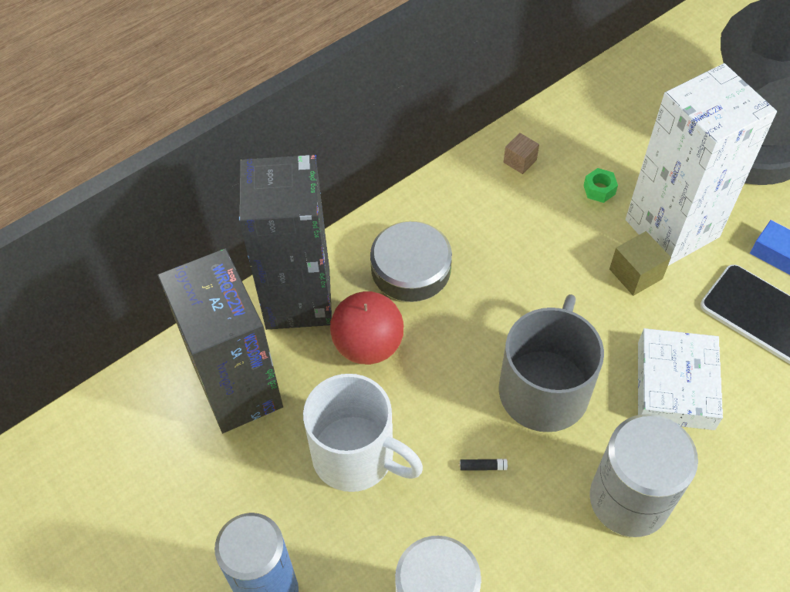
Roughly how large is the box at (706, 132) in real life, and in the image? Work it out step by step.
Actual size ≈ 19.5 cm
Edge pixels: (657, 241), (734, 72)
Size in pixels = √((734 - 657)² + (241 - 72)²) = 186 px
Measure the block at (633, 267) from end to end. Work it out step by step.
Actual size ≈ 5.5 cm
Edge pixels: (619, 280), (659, 245)
Size in pixels = √((659 - 619)² + (280 - 245)²) = 53 px
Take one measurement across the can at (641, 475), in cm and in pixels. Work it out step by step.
Actual size ≈ 7.0 cm
Edge pixels: (602, 458), (683, 493)
Size in pixels = √((683 - 602)² + (493 - 458)²) = 88 px
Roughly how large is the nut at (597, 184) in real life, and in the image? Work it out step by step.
Actual size ≈ 3.6 cm
Edge pixels: (585, 181), (617, 190)
Size in pixels = √((617 - 585)² + (190 - 181)²) = 33 px
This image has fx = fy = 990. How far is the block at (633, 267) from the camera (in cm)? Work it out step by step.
Depth = focal length · actual size / size in pixels = 990 · 5.5 / 53 = 102.7 cm
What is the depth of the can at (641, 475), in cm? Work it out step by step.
Depth = focal length · actual size / size in pixels = 990 · 7.0 / 88 = 78.8 cm
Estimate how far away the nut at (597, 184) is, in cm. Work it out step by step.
Depth = focal length · actual size / size in pixels = 990 · 3.6 / 33 = 108.0 cm
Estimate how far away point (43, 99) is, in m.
2.028
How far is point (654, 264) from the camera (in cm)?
100.7
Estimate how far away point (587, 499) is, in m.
0.916
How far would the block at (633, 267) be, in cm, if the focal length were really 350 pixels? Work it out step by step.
Depth = focal length · actual size / size in pixels = 350 · 5.5 / 53 = 36.3 cm
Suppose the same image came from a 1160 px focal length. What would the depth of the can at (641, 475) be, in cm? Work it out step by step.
Depth = focal length · actual size / size in pixels = 1160 · 7.0 / 88 = 92.3 cm
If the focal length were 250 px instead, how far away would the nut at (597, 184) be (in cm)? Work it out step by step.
Depth = focal length · actual size / size in pixels = 250 · 3.6 / 33 = 27.3 cm
